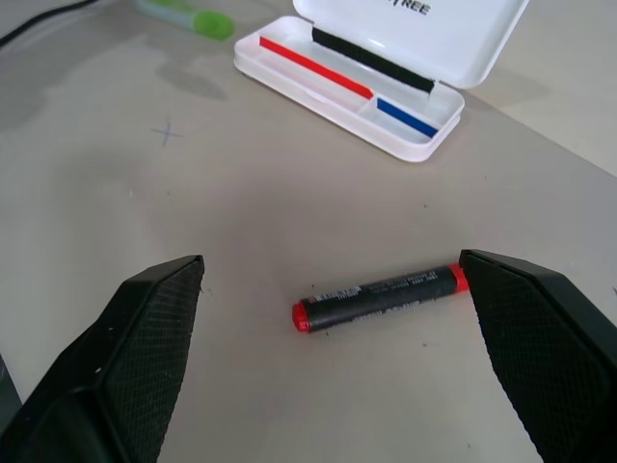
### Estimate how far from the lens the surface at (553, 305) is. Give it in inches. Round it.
3 inches

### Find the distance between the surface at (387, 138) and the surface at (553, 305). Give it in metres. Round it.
0.24 metres

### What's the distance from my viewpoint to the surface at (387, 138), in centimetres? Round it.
29 centimetres

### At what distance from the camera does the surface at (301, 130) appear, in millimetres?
306 millimetres

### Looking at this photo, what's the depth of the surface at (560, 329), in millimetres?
65 millimetres

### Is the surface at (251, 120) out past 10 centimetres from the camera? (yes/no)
Yes

